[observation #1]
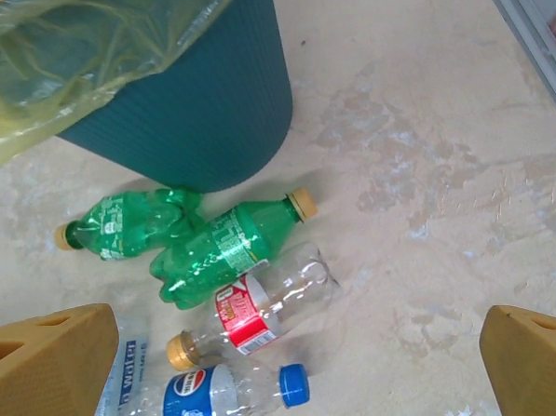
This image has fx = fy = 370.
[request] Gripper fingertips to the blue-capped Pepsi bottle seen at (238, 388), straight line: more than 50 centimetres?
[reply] No.
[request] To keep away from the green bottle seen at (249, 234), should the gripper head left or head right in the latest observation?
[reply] Right.
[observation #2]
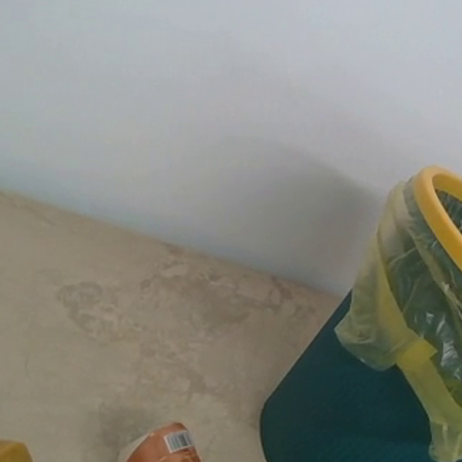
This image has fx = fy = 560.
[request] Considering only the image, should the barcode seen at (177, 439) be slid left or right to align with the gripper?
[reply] Right.
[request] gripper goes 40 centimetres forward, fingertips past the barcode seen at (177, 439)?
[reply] Yes.
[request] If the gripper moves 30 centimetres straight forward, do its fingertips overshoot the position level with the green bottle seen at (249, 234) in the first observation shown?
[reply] Yes.
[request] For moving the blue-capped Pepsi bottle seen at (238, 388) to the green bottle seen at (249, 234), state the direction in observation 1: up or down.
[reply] Up.
